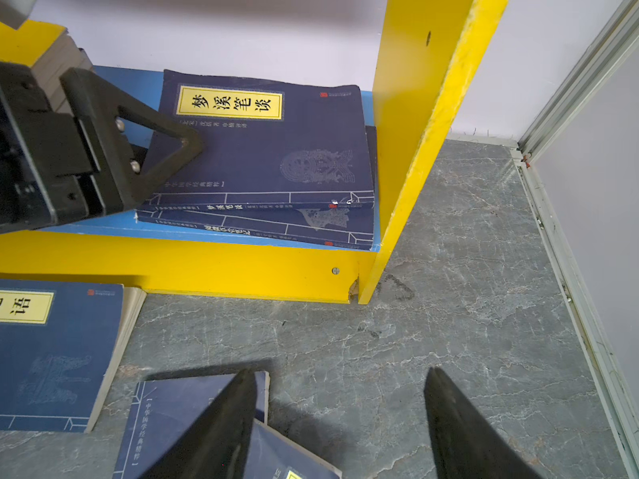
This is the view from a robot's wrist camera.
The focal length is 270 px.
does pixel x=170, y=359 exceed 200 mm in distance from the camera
Yes
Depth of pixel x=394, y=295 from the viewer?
347 mm
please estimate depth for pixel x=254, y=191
214 mm
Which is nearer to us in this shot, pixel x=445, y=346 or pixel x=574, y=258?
Pixel x=445, y=346
